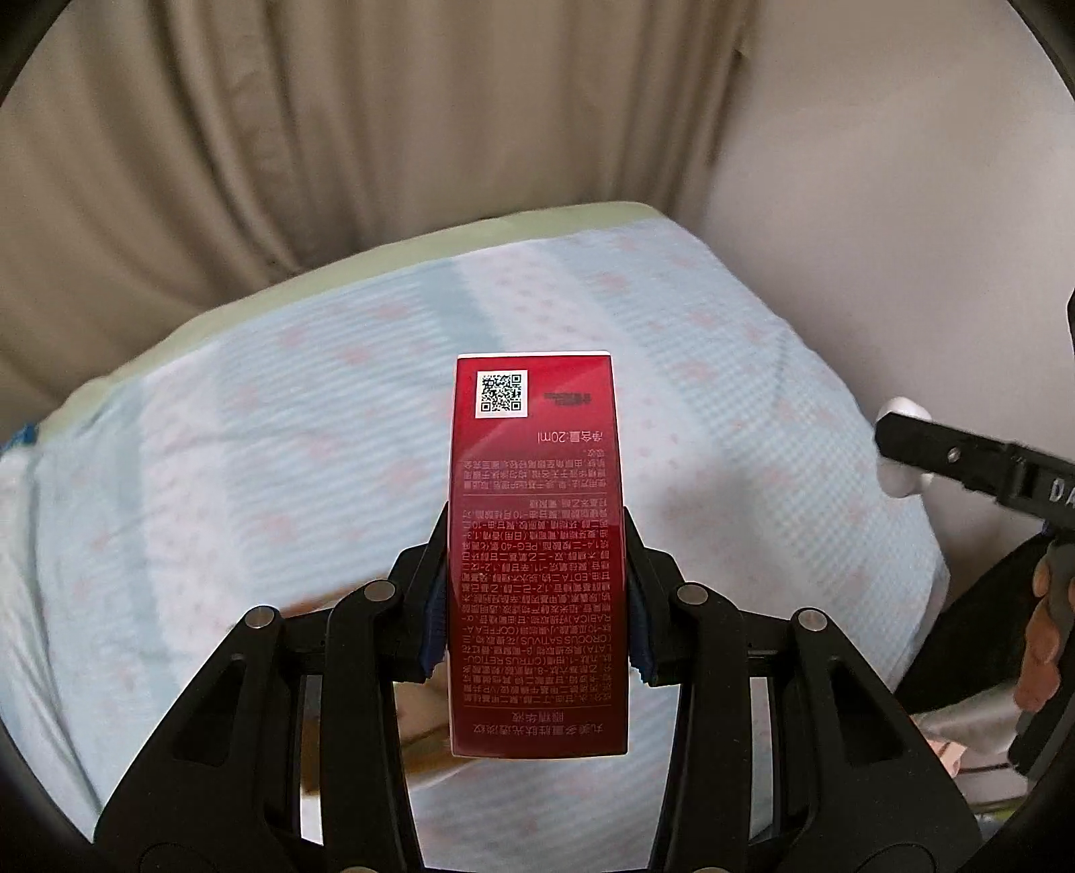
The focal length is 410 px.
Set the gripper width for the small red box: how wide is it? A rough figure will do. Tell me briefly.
The small red box is roughly 4 centimetres across.
